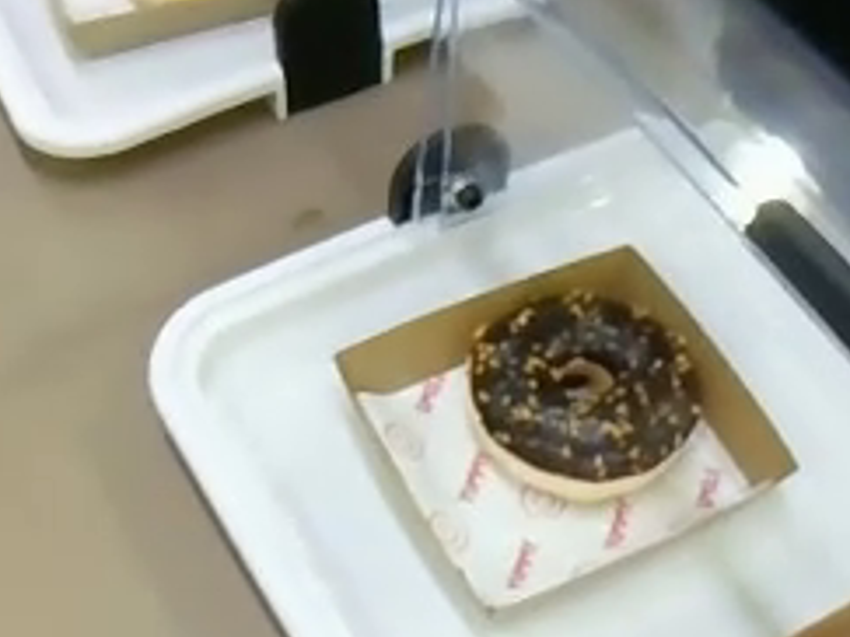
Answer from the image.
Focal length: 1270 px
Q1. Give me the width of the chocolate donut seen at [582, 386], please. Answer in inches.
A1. About 3.5 inches

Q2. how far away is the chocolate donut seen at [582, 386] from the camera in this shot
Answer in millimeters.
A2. About 503 millimeters

